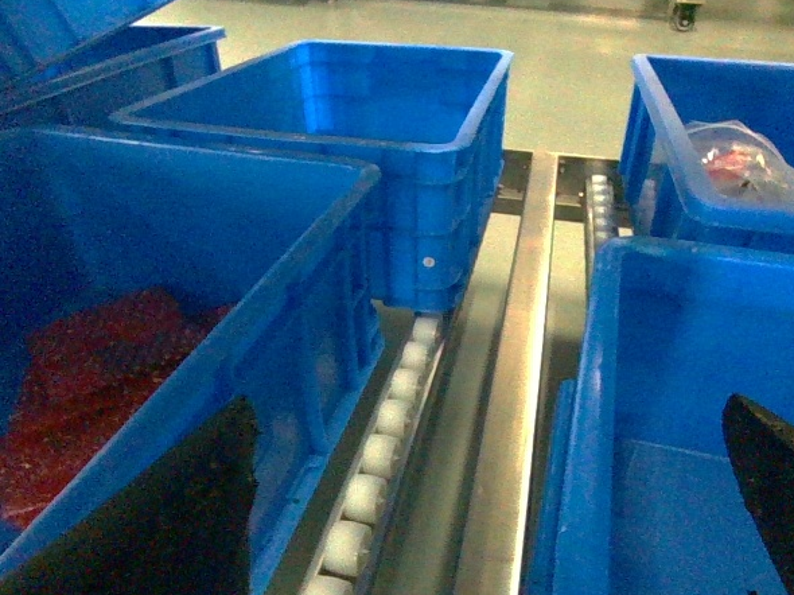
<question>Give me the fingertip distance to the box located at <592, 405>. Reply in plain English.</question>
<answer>From the fingertips, the distance to the box located at <592, 405> comes to 0.125 metres.</answer>
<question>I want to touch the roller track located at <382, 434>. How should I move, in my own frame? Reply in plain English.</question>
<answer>To bring the fingertips to the roller track located at <382, 434>, the gripper must move 0.055 metres left, 0.236 metres down and 0.234 metres forward.</answer>
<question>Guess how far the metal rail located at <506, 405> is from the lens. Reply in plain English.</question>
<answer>The distance from the camera to the metal rail located at <506, 405> is 0.410 metres.</answer>
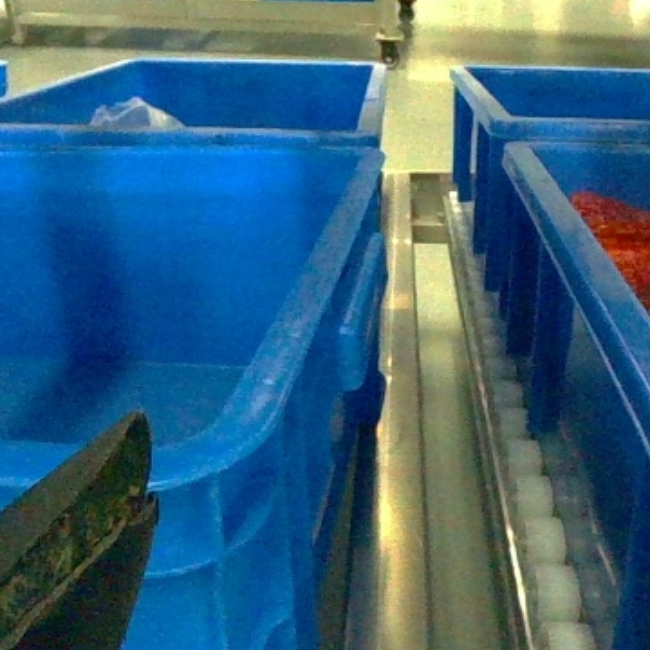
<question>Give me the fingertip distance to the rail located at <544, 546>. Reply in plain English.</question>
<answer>From the fingertips, the distance to the rail located at <544, 546> comes to 0.333 metres.</answer>
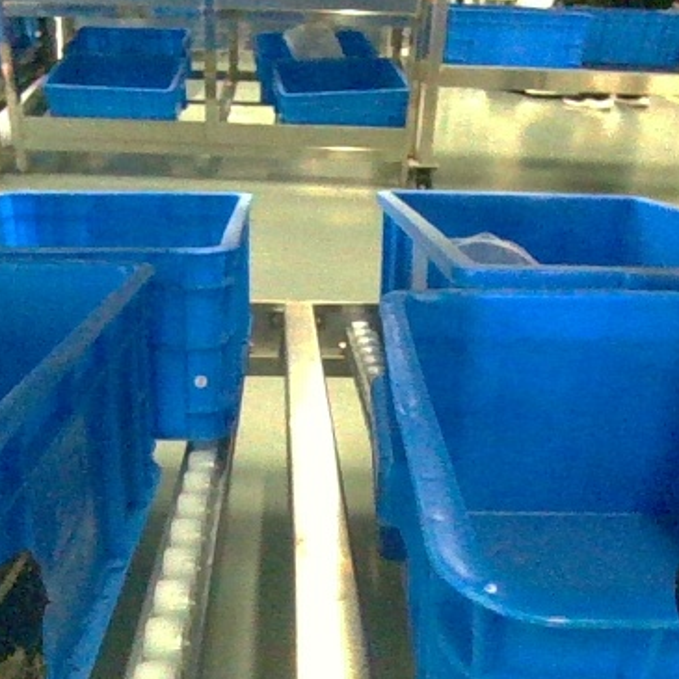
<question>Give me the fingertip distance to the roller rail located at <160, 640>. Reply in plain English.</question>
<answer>From the fingertips, the distance to the roller rail located at <160, 640> comes to 0.351 metres.</answer>
